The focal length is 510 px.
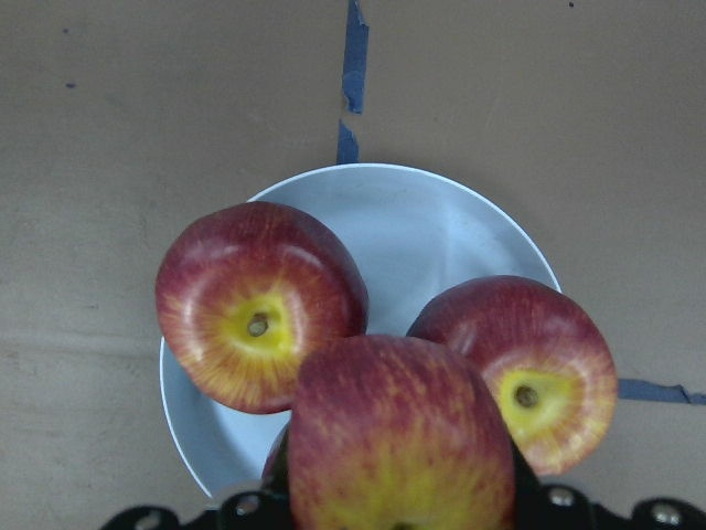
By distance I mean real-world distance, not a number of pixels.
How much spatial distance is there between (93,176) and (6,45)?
0.068 meters

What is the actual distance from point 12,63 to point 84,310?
11.6cm

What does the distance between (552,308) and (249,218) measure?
0.109 metres

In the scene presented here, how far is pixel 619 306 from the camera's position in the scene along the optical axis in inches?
9.62

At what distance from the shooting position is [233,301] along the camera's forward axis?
0.168 metres

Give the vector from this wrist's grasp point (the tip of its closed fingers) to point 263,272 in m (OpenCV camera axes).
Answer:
(-0.042, -0.056, 0.007)

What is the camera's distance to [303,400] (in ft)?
0.405

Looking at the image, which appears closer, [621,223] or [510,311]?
[510,311]

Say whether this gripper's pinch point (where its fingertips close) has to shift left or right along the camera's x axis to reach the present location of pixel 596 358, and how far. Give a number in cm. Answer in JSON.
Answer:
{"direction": "right", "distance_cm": 7.0}

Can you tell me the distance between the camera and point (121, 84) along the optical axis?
231mm

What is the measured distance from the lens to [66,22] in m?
0.227

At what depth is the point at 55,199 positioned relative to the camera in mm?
237

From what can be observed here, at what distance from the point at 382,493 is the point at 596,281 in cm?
17.9

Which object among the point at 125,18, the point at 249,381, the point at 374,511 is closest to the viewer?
the point at 374,511

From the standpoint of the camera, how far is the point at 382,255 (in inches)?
9.29

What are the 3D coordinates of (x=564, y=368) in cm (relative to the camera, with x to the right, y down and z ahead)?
(7.1, 3.4, 17.4)

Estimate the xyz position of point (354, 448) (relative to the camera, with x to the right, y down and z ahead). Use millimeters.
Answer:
(0, 39, 111)

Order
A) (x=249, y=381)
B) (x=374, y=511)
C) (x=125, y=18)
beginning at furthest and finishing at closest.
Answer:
(x=125, y=18), (x=249, y=381), (x=374, y=511)

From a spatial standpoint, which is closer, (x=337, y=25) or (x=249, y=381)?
(x=249, y=381)

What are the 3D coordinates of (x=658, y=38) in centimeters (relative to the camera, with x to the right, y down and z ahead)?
(13.7, -10.3, 23.0)

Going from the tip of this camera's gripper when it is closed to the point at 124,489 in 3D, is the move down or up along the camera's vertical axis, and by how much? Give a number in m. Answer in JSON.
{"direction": "down", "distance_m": 0.053}

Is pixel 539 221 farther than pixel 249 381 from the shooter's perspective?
Yes

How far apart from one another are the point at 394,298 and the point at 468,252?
1.57 inches

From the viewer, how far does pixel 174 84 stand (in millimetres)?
231

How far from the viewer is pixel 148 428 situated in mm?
250

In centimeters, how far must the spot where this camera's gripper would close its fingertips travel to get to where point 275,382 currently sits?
4.5

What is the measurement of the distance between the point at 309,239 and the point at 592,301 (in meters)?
0.148
